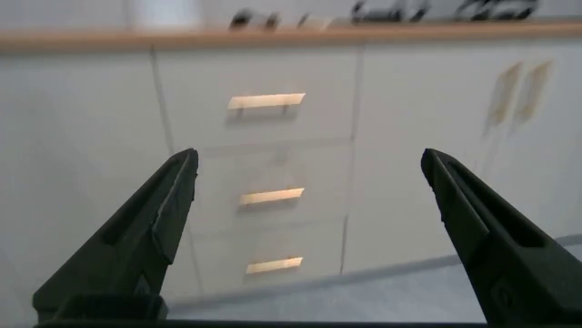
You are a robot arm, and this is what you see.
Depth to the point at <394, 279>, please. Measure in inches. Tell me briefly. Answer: The point at <394, 279> has a depth from the camera of 38.7 in.
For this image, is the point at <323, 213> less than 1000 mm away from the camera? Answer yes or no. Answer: Yes
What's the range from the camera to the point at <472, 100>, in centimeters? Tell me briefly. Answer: The depth of the point at <472, 100> is 74.1 cm.
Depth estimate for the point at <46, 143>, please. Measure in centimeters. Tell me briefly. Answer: The camera sees the point at <46, 143> at a depth of 57.6 cm.
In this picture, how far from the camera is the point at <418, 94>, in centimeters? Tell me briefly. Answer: The depth of the point at <418, 94> is 70.3 cm.
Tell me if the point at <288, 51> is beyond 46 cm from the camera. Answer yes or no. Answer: Yes
